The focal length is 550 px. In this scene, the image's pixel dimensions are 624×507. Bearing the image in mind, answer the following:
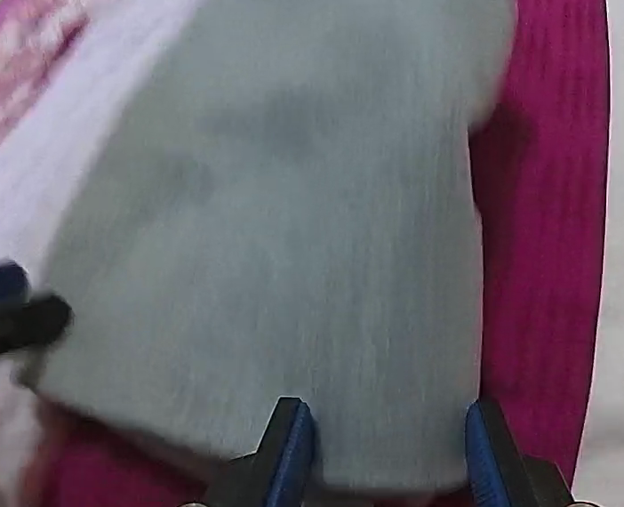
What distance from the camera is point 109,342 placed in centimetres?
15.4

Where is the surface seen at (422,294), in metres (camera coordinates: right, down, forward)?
(0.025, 0.009, 0.123)

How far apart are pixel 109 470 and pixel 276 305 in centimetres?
8.5

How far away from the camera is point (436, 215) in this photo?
0.420 feet

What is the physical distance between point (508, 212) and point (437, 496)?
0.296 feet

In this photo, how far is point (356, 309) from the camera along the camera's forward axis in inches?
4.99

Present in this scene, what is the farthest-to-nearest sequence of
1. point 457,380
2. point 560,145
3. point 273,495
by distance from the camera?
1. point 560,145
2. point 457,380
3. point 273,495

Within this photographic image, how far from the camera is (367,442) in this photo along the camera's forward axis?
114mm

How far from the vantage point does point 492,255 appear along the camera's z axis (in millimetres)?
157

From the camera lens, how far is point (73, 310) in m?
0.167

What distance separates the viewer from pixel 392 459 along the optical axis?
11.2 centimetres

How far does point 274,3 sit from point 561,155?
0.121m

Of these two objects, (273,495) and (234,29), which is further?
(234,29)

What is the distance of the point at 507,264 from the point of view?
0.504ft

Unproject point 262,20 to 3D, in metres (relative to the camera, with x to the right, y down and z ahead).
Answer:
(-0.020, -0.087, 0.192)

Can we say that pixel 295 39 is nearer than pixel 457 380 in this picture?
No

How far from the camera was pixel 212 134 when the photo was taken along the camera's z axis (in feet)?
0.576

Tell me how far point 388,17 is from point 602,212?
9.1 cm

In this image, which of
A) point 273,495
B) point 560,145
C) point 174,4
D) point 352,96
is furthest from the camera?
point 174,4

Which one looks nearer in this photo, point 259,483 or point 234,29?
point 259,483

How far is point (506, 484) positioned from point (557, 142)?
0.433 ft

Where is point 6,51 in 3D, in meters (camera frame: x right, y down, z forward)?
(-0.307, -0.197, 0.453)

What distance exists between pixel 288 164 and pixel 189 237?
3.7 centimetres
